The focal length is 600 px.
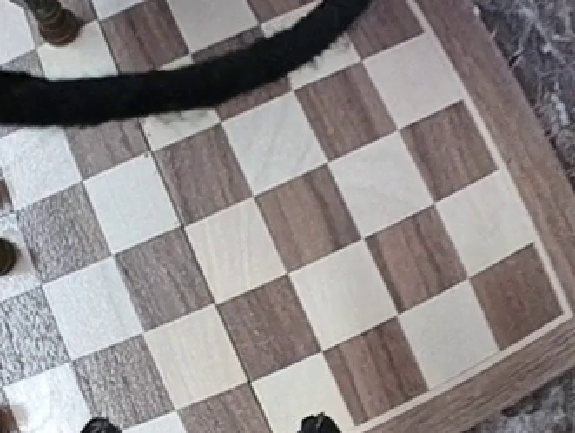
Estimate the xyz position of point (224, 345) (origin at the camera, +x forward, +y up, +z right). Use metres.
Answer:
(0.209, -0.046, -0.022)

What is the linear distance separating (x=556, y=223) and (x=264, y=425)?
0.434 ft

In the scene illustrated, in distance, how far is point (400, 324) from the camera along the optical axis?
0.21m

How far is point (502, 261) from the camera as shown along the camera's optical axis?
0.22 metres

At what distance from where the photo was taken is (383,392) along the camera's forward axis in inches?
8.22

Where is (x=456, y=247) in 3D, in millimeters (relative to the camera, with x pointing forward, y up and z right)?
(216, -12, 62)

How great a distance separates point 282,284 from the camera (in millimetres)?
213

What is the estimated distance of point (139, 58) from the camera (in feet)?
0.73

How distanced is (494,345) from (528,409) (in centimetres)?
5.3

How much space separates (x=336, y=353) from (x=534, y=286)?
3.12 inches

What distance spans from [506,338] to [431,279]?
3.8 cm

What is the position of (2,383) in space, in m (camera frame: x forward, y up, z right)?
(0.202, -0.066, -0.105)

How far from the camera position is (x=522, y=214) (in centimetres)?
21.8

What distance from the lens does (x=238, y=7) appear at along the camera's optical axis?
0.742 feet

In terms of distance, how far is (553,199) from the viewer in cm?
21.9

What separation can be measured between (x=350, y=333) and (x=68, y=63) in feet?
0.49

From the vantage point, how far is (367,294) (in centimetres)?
21.3

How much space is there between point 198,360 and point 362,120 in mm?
106
